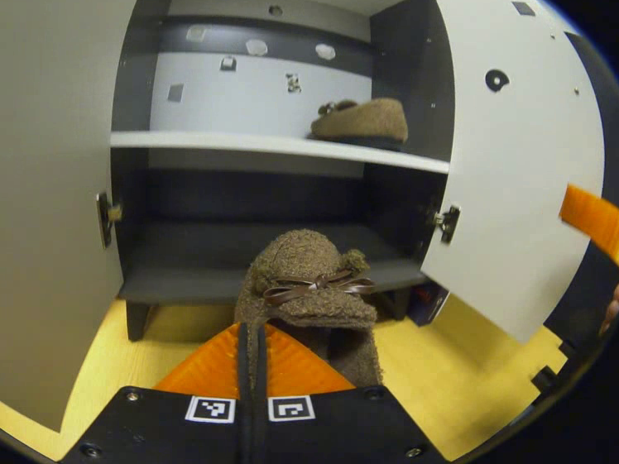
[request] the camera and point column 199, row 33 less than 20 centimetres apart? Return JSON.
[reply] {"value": false}
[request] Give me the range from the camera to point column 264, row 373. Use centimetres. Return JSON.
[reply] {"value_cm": 9}
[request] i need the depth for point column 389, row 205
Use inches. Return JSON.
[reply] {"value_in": 19}
